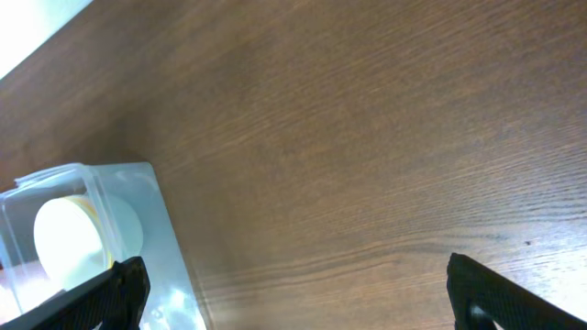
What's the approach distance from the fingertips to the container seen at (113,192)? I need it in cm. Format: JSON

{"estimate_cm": 20.6}

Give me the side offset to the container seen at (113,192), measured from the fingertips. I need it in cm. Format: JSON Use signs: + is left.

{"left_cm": 19.4}

